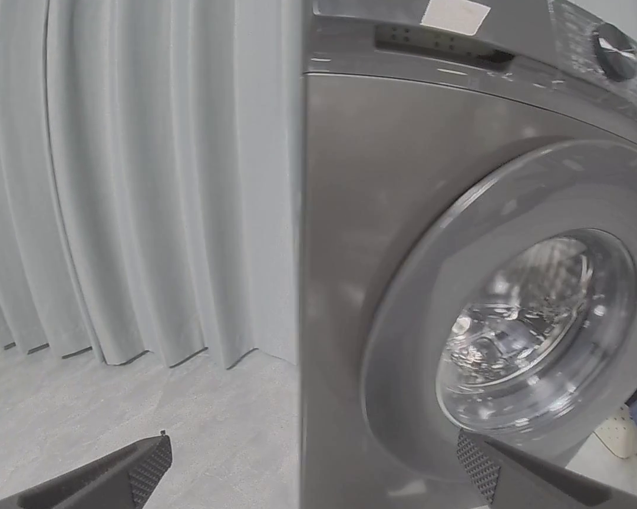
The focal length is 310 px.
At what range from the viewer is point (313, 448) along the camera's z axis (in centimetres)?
36.3

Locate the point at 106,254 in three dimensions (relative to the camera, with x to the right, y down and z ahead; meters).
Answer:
(-0.606, -0.011, 0.772)

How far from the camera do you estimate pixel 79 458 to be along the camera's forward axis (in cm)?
52.8

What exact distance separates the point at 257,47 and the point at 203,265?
1.828 ft

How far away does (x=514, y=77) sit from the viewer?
215 millimetres

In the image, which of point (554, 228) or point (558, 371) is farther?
point (558, 371)

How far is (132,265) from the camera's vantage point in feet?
2.579

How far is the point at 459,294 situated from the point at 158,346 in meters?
0.901

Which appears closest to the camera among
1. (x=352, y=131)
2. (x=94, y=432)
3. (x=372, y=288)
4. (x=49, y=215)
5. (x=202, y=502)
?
(x=352, y=131)

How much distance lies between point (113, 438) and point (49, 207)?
0.671 metres

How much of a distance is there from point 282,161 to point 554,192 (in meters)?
0.579

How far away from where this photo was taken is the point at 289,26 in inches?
23.60

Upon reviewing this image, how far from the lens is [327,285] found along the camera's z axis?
0.922ft

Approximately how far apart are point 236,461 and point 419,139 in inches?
28.77

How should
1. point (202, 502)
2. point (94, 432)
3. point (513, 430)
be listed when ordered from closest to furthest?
1. point (513, 430)
2. point (202, 502)
3. point (94, 432)

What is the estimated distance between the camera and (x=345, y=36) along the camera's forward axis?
0.205m

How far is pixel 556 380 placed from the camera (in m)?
0.382

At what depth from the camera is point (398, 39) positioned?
208mm

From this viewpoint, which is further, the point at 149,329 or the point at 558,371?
the point at 149,329

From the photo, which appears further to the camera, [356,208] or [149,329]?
[149,329]

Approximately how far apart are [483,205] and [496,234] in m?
0.035

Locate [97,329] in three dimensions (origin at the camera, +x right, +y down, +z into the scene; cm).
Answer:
(-67.6, 21.7, 78.9)

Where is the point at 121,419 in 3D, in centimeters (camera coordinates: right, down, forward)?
(-54.0, 44.2, 66.8)
